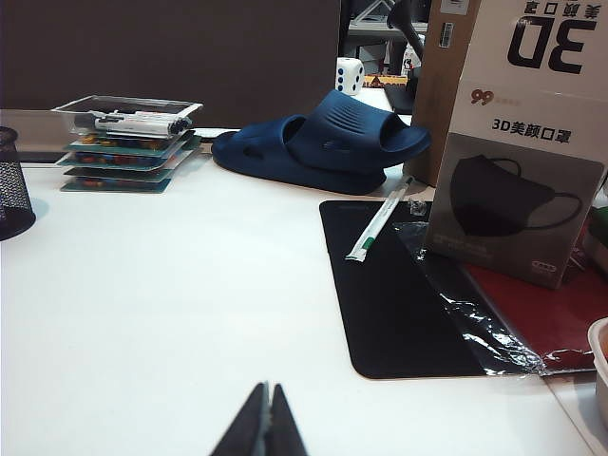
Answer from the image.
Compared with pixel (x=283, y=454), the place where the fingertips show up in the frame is higher.
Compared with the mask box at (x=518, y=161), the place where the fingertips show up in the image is lower.
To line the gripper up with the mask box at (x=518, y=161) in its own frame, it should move 18 centimeters right and 6 centimeters down.
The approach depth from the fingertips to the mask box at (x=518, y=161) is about 28 centimeters.
